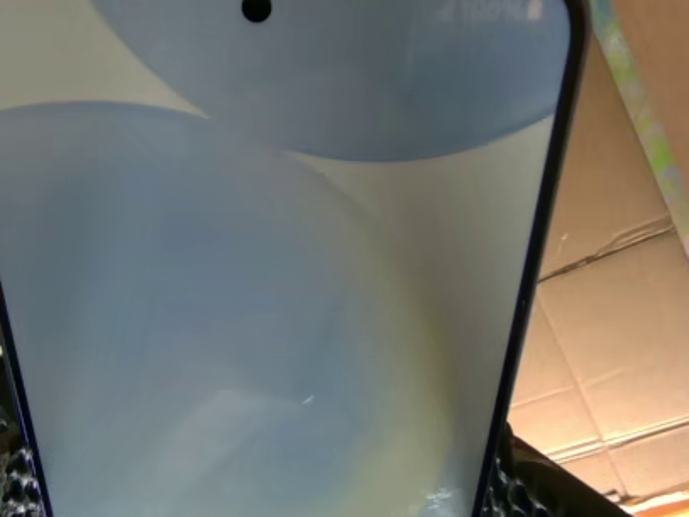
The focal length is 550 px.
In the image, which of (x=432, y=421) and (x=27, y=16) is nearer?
(x=27, y=16)

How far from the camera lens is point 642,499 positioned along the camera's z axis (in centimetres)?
98.8

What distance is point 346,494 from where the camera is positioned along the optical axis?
0.088 meters

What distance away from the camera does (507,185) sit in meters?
0.071

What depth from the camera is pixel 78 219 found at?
6.7 centimetres

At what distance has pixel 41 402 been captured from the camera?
0.250 feet

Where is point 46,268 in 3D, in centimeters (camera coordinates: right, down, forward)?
(-4.0, 0.1, 6.9)

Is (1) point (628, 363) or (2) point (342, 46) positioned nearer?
(2) point (342, 46)

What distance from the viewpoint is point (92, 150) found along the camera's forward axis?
6.4 centimetres

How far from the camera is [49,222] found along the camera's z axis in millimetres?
66

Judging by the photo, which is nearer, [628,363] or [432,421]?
[432,421]

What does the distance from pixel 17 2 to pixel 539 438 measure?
104.3 centimetres

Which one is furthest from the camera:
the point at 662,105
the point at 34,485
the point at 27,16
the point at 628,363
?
the point at 628,363

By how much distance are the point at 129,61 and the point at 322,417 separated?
0.181ft

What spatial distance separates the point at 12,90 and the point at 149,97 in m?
0.016

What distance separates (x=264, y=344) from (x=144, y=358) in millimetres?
17

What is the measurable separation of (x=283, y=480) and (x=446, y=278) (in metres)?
0.041

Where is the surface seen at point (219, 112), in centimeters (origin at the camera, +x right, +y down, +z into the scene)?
(-1.5, -1.7, 6.4)

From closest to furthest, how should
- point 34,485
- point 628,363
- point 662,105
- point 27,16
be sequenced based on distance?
1. point 27,16
2. point 34,485
3. point 662,105
4. point 628,363

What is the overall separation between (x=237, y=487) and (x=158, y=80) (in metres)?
0.062

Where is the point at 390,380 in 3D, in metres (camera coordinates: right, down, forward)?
(0.006, 0.017, 0.080)

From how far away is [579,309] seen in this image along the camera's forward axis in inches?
36.79

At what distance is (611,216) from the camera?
0.907 m
